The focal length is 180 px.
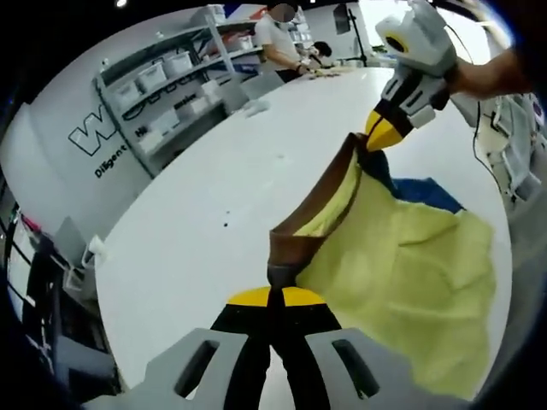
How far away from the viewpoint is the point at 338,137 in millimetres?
452

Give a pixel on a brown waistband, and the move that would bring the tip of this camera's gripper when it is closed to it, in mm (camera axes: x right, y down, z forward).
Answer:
(318, 201), offset (36, -53, 20)

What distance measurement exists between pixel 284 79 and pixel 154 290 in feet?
5.36

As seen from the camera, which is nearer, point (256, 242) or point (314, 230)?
point (314, 230)

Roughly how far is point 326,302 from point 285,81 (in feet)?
5.28

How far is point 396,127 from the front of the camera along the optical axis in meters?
0.15

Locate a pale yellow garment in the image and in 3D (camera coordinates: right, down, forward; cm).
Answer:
(410, 273), at (18.0, 9.3, 18.3)

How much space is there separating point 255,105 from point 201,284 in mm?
841

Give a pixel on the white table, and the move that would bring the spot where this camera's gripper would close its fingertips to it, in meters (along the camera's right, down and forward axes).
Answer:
[214,196], offset (-0.155, -0.070, 0.312)

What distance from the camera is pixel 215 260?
0.30m

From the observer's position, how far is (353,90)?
0.74 meters

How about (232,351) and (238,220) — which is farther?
(238,220)

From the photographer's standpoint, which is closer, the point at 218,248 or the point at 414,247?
the point at 414,247

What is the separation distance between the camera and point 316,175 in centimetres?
37.5

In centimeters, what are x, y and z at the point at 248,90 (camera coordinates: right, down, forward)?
(-20.3, -80.9, 108.8)

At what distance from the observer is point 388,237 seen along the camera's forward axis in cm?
22.7

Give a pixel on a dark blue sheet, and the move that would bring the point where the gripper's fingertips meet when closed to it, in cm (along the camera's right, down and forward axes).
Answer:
[427, 192], offset (27.5, -7.2, 12.0)

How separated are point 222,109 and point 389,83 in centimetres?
288.3

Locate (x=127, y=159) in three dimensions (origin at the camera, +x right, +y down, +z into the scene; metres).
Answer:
(-1.872, -0.570, 1.653)

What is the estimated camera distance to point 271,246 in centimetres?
12.7

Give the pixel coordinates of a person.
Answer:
(278, 38)

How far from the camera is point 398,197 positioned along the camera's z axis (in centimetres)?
26.1
